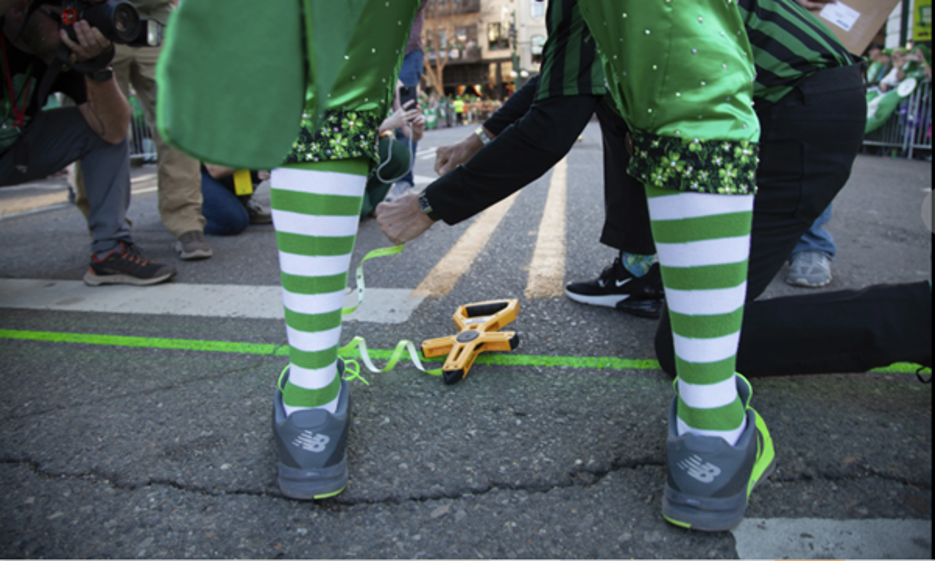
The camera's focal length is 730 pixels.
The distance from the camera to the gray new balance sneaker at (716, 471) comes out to 0.73 metres.
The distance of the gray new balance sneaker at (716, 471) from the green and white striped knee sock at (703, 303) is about 0.17 metres.
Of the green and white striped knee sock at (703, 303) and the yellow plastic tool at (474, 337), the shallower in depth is the green and white striped knee sock.
